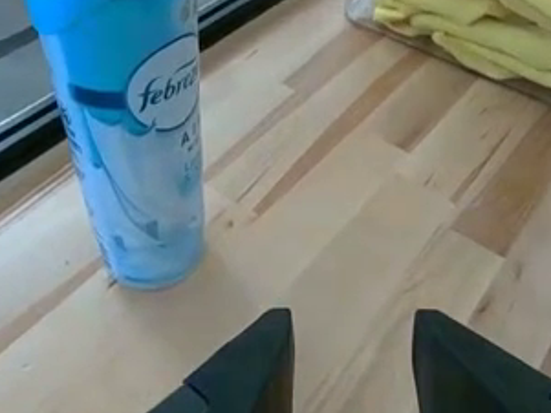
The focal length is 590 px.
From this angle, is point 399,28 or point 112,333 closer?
point 112,333

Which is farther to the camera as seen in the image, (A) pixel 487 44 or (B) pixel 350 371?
(A) pixel 487 44

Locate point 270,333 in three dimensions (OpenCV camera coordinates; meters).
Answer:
(-0.001, 0.020, 0.092)

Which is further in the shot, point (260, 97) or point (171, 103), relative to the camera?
point (260, 97)

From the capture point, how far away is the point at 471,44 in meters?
0.460

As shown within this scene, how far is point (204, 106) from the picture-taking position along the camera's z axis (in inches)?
16.96

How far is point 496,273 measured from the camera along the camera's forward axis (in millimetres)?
343

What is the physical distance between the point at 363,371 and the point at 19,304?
0.182 meters

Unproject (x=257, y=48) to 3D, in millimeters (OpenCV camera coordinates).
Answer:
(-14, -127, 485)

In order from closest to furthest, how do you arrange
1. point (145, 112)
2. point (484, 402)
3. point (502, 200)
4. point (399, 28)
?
point (484, 402) < point (145, 112) < point (502, 200) < point (399, 28)

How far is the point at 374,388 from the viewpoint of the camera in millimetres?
290

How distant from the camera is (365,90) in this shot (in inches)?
17.96

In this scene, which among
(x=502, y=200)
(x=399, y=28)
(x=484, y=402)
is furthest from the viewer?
(x=399, y=28)

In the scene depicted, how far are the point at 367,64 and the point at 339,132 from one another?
8.9 centimetres

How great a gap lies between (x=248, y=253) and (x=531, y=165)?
0.215m

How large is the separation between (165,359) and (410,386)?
0.124 m

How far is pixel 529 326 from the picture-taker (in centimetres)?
31.9

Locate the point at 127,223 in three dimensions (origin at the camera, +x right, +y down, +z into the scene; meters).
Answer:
(-0.069, 0.008, 0.281)

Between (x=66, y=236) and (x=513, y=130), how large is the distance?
1.043 ft

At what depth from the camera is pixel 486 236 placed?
362 millimetres

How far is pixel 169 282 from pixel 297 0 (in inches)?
12.63

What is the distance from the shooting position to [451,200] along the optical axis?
1.252 ft

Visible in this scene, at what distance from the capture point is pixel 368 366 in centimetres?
29.8
